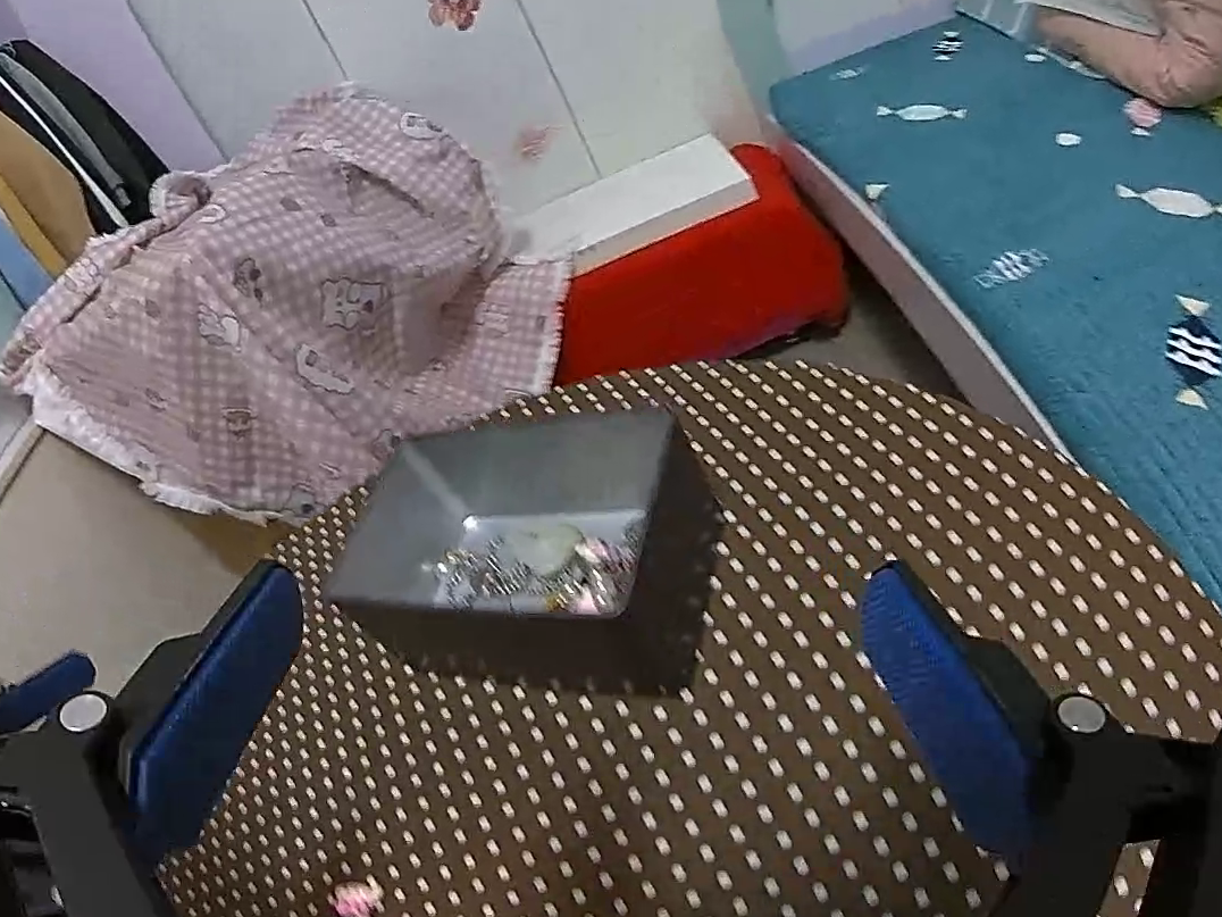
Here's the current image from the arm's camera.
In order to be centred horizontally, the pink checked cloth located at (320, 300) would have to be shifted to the right.
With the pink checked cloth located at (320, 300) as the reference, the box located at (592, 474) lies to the right in the picture.
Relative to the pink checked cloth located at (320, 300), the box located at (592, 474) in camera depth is closer.
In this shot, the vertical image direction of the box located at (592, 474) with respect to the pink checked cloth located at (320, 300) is down.
